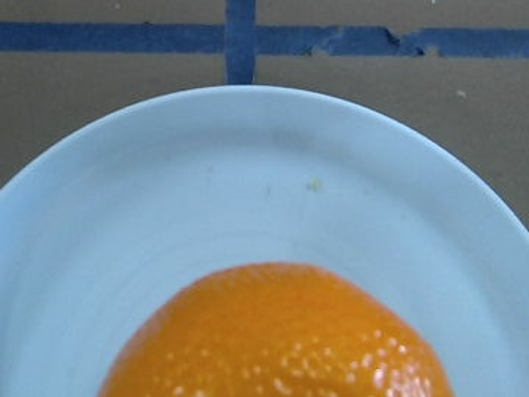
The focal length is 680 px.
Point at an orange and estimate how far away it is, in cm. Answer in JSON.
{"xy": [279, 369], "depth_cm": 15.1}
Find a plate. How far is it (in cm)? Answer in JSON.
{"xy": [181, 193], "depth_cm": 20.3}
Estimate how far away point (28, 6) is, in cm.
21.9
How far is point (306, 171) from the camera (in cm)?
20.4
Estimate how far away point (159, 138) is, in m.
0.199
